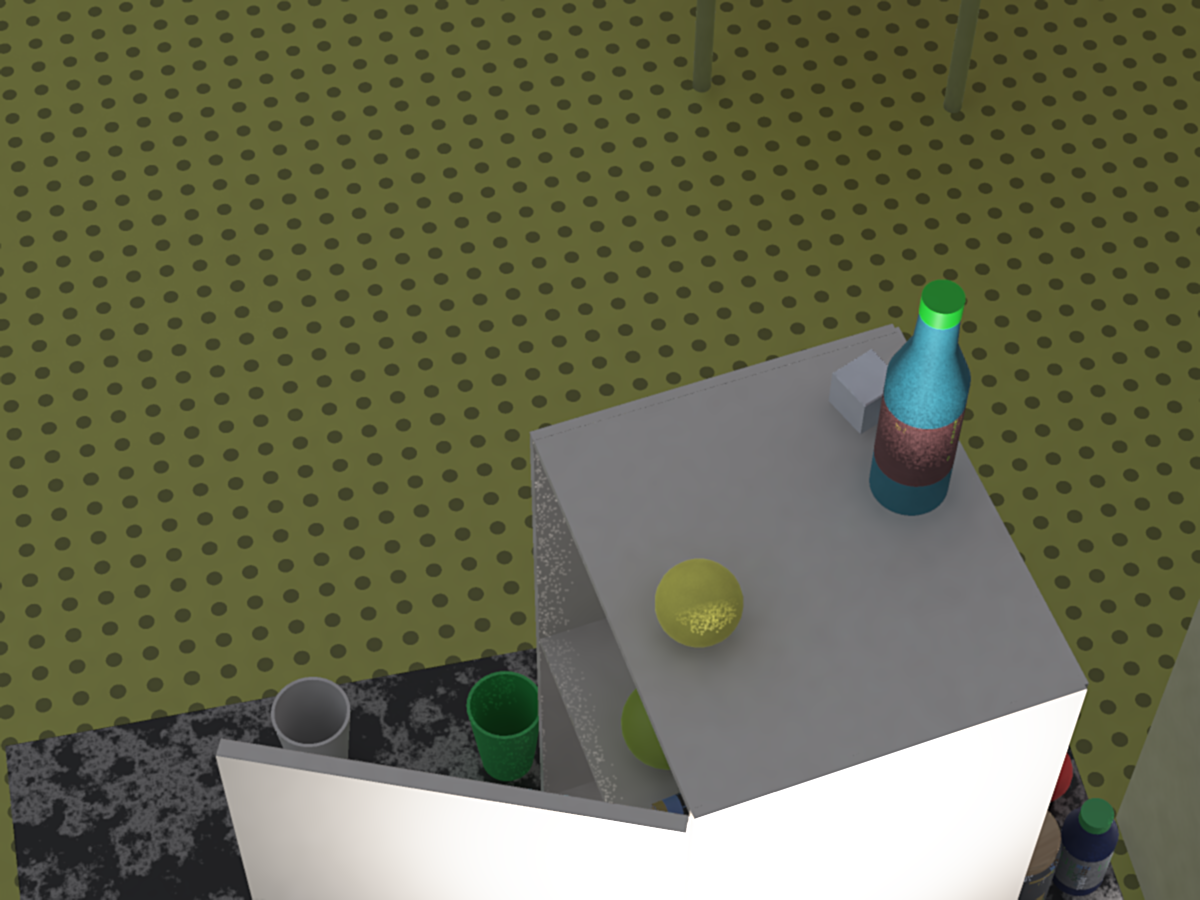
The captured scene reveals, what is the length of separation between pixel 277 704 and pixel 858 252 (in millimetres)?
1599

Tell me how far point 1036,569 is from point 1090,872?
1.118 meters

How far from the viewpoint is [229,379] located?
3.661 metres

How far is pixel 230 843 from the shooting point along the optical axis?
2.477 metres

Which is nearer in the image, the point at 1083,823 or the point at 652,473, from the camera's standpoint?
the point at 652,473

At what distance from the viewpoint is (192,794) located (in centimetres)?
250.5

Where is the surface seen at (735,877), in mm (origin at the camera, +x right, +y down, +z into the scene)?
(100, 314, 1923)

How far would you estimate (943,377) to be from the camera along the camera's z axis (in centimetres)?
182.4

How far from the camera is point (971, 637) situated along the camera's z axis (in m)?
1.897

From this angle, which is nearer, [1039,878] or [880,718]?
[880,718]

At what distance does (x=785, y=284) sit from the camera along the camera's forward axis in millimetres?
3759

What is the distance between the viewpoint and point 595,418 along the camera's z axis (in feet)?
6.569

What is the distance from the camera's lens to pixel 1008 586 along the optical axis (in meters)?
1.921

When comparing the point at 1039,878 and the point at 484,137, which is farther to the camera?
the point at 484,137

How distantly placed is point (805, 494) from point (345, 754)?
697 mm

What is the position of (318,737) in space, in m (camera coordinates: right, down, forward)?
(-0.272, 0.278, 2.525)

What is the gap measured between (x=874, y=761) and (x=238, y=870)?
2.742 feet

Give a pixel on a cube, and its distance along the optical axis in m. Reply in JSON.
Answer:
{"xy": [859, 390], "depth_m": 1.971}
